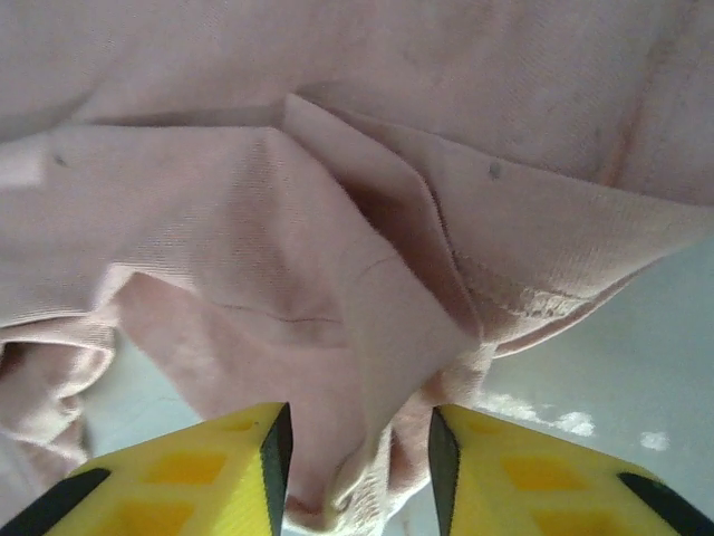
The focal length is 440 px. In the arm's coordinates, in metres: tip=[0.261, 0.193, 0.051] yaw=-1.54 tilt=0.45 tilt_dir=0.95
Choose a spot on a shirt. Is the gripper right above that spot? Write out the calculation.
Shirt: at (223, 223)
Where the gripper would land: (361, 424)
Gap right in the image ≈ -0.041 m
Gap up in the image ≈ 0.040 m
Image right, in the arm's axes = (cos(yaw), sin(yaw)) = (cos(-1.54), sin(-1.54)) = (0.031, -1.000)
Image up, in the arm's axes = (-sin(yaw), cos(yaw)) = (1.000, 0.031)
Move = gap right · image right + gap up · image up = -0.041 · (0.031, -1.000) + 0.040 · (1.000, 0.031) = (0.039, 0.042) m
New position = tip + move = (0.261, 0.193) + (0.039, 0.042) = (0.300, 0.235) m
Distance to move = √(0.039² + 0.042²) = 0.057 m
Lined up (within 0.02 m)? 0.057 ≥ 0.02, so no
